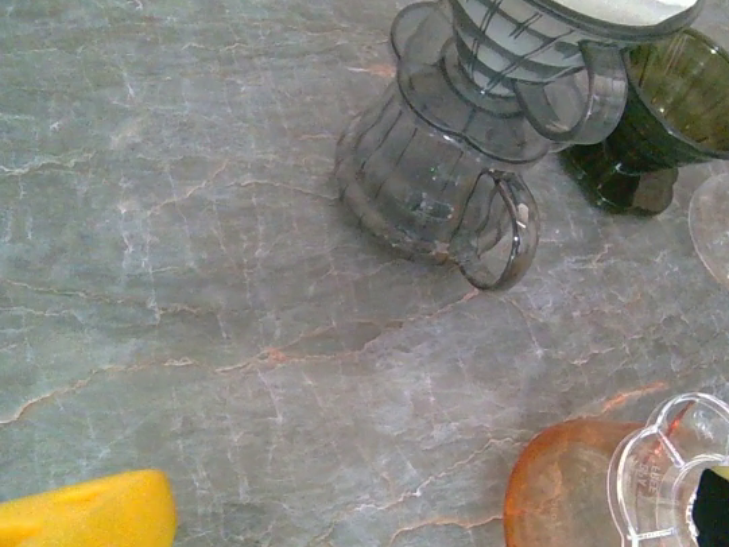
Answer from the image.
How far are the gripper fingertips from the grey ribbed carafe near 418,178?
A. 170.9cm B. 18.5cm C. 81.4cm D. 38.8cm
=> B
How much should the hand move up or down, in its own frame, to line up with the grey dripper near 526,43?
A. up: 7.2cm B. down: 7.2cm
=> A
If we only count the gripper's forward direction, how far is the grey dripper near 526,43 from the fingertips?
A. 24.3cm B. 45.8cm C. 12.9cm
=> C
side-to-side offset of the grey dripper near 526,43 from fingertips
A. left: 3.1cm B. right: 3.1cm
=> B
